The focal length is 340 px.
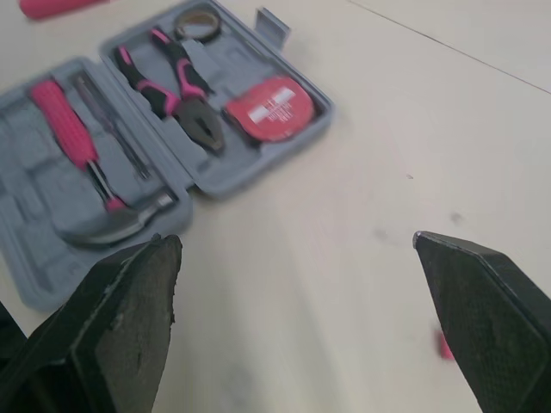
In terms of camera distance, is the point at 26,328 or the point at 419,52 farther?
the point at 419,52

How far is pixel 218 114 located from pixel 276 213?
9.9cm

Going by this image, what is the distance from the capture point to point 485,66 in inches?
12.37

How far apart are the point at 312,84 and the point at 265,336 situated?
0.20 metres

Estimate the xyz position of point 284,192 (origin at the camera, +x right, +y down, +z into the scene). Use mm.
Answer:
(7, -11, 261)

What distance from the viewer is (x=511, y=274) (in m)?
0.07

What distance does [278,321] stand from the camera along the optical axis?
223mm

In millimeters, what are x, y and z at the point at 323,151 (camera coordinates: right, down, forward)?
(39, -45, 275)

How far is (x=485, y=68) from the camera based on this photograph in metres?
0.31

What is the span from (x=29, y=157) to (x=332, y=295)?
0.26 meters

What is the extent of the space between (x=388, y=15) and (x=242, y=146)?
22.4cm

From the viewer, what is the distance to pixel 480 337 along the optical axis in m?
0.07

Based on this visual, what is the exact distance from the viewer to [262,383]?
0.21 m

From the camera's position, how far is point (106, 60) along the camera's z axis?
0.967 feet

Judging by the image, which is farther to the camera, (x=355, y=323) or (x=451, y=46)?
(x=451, y=46)

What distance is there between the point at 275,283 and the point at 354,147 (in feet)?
0.42

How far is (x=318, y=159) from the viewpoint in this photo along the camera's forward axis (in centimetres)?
27.3

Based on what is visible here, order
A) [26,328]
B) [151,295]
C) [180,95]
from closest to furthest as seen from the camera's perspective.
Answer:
1. [151,295]
2. [26,328]
3. [180,95]

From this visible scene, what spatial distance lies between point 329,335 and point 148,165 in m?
0.17

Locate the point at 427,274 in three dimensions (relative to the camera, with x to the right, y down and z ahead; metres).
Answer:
(0.043, 0.019, 0.095)

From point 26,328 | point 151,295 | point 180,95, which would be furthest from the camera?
point 180,95

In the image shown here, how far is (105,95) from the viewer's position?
10.90 inches
